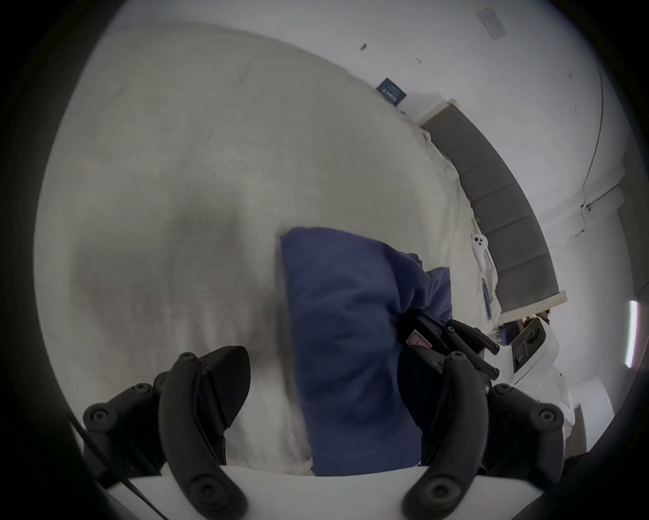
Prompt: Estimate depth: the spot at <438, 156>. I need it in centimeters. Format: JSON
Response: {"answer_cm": 71.7}

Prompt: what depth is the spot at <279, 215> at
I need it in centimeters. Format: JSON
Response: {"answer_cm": 14.2}

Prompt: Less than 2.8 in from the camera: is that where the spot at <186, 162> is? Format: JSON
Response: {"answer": false}

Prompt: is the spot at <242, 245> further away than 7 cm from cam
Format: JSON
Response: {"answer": true}

